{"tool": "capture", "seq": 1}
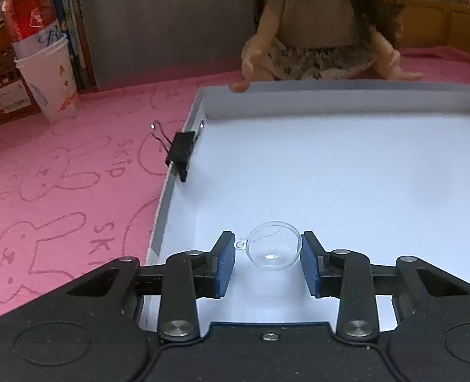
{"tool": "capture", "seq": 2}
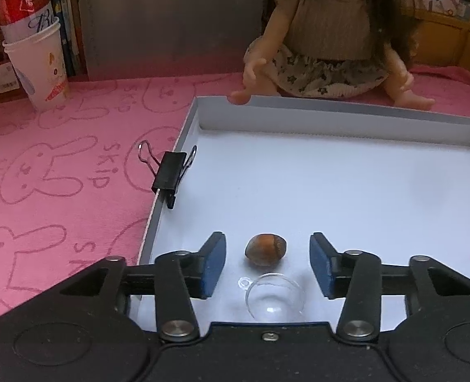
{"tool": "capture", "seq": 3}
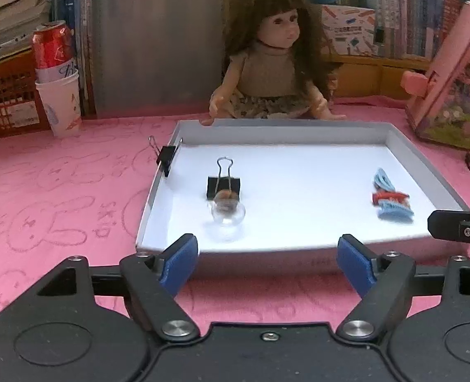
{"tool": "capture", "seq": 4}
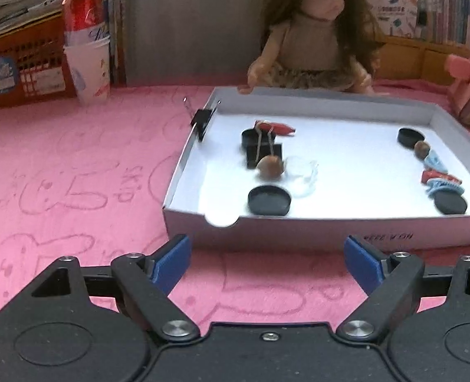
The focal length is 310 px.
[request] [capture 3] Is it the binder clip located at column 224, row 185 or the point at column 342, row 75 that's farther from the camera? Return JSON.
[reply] {"estimate": "point at column 342, row 75"}
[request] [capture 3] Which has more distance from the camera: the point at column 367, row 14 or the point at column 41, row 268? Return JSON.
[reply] {"estimate": "point at column 367, row 14"}
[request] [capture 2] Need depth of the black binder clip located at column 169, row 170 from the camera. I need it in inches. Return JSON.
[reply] {"estimate_in": 7.6}
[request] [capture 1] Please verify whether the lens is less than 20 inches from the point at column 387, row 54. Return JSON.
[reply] {"estimate": true}
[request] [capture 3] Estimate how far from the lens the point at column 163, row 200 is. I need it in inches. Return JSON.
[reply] {"estimate_in": 11.7}
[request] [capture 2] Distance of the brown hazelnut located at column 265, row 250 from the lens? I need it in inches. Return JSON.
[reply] {"estimate_in": 6.8}
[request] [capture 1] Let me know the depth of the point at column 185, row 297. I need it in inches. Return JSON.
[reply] {"estimate_in": 3.0}
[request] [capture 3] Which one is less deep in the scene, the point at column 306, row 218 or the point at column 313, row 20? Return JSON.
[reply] {"estimate": "point at column 306, row 218"}
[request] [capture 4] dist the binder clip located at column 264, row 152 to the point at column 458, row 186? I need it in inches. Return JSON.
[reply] {"estimate_in": 7.5}
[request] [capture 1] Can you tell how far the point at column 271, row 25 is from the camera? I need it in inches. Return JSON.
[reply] {"estimate_in": 12.2}
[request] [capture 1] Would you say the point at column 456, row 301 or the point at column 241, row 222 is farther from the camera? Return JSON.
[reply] {"estimate": "point at column 241, row 222"}
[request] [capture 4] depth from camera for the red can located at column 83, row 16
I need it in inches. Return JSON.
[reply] {"estimate_in": 13.5}
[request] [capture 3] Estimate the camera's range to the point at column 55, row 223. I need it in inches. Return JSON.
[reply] {"estimate_in": 11.1}
